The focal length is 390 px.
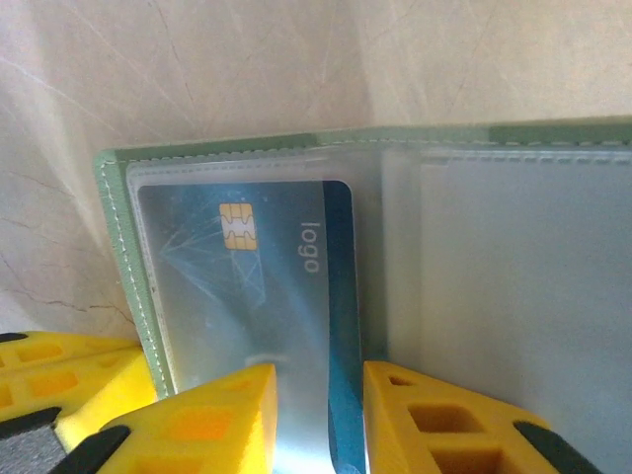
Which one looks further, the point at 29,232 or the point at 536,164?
the point at 29,232

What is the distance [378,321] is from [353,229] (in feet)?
0.079

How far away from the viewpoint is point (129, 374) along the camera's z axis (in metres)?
0.109

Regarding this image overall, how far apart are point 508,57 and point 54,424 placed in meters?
0.123

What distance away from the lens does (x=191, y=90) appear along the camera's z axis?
0.096 metres

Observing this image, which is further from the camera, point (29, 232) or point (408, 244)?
point (29, 232)

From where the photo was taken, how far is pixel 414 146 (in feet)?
0.272

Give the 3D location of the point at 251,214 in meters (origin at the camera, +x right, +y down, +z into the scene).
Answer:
(-0.015, -0.006, 0.095)

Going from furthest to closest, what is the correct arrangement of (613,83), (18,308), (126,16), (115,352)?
(18,308) > (115,352) > (126,16) > (613,83)

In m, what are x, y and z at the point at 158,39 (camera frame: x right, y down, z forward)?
(-0.038, -0.049, 0.095)

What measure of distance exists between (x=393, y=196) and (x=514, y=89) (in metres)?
0.032

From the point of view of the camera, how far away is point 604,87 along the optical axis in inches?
2.91

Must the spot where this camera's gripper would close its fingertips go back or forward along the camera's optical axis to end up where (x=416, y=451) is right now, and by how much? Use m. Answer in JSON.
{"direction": "back", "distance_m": 0.037}

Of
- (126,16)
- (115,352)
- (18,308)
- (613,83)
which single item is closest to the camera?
(613,83)

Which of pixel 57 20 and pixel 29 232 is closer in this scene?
pixel 57 20

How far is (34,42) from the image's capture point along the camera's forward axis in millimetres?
104

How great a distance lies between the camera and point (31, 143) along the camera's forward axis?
11.4 cm

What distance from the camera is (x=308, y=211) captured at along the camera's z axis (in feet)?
0.297

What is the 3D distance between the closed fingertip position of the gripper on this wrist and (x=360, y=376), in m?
0.013

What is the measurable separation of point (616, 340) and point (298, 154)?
0.255ft

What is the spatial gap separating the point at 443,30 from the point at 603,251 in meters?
0.055

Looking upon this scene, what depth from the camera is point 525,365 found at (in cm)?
8.5

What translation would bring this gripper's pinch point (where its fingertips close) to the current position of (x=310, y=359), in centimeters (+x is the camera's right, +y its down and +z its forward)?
(-0.2, -0.4, 0.7)

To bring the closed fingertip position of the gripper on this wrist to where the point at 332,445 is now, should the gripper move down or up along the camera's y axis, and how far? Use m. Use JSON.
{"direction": "down", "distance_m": 0.021}

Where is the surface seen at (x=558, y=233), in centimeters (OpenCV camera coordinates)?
(4.9, -0.1, 7.7)

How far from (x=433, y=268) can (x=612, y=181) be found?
0.122 feet

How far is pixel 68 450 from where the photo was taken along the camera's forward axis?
0.284 ft
